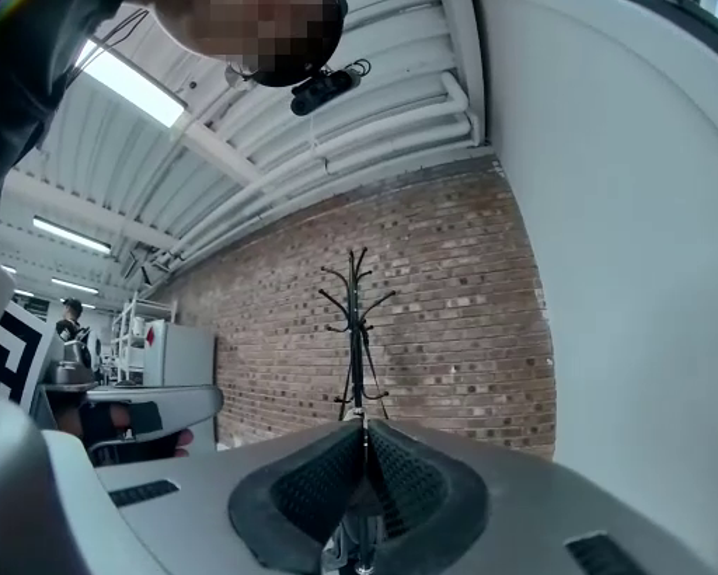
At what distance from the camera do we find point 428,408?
97.1 cm

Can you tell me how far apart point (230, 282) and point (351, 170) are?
1.59 meters

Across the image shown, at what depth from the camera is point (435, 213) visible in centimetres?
129.4

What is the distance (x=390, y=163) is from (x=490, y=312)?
45.74 inches

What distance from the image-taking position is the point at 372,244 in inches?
55.80

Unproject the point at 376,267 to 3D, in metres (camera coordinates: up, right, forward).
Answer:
(0.131, 0.112, 1.352)

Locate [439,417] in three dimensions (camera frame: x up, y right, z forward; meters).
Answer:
(-0.667, 0.421, 0.932)

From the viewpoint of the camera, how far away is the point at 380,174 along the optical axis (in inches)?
62.63

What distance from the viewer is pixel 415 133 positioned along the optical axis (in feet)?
3.87

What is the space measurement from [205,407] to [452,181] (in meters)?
1.62

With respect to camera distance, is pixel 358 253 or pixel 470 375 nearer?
pixel 470 375

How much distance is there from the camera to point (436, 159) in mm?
1422

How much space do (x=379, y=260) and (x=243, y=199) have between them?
4.119 feet

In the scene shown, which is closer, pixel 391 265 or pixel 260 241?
pixel 391 265

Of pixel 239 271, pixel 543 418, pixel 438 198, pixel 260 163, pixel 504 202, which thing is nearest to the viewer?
pixel 543 418

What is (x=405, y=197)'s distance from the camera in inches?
56.20

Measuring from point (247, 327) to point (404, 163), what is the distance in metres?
1.87

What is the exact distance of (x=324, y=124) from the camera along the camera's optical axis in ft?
4.66

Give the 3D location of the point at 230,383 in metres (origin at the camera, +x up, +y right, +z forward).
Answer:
(-0.850, -1.183, 1.641)

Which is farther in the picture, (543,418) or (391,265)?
(391,265)

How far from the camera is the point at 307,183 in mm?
1516

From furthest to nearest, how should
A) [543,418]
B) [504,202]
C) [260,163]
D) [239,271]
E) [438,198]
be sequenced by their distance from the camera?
1. [239,271]
2. [260,163]
3. [438,198]
4. [504,202]
5. [543,418]

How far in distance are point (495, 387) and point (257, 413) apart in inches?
66.46
